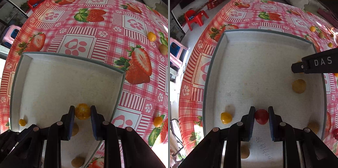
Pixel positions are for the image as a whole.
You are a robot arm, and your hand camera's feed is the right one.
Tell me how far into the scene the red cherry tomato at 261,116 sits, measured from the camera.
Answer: approx. 10.7 centimeters
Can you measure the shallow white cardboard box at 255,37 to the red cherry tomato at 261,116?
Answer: approx. 15.8 centimeters
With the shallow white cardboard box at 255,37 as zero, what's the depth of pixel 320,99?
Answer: approx. -4.4 centimeters
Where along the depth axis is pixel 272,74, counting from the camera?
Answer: approx. 14.2 centimeters
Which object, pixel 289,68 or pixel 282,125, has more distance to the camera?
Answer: pixel 289,68
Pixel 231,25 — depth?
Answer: approx. 18.5 centimeters
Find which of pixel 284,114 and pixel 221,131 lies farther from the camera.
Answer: pixel 284,114
